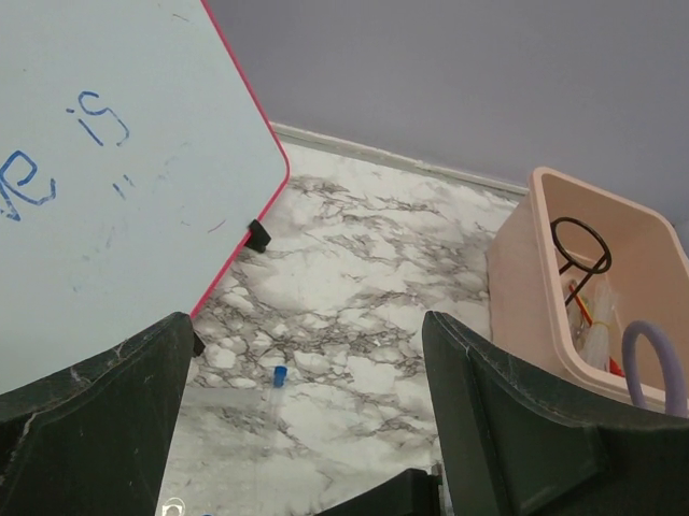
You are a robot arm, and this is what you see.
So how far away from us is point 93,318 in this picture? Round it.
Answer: It's roughly 36 centimeters from the lens.
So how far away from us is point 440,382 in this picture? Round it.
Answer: It's roughly 13 centimeters from the lens.
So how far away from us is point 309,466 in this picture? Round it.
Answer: It's roughly 43 centimeters from the lens.
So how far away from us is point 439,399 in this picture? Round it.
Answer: It's roughly 13 centimeters from the lens.
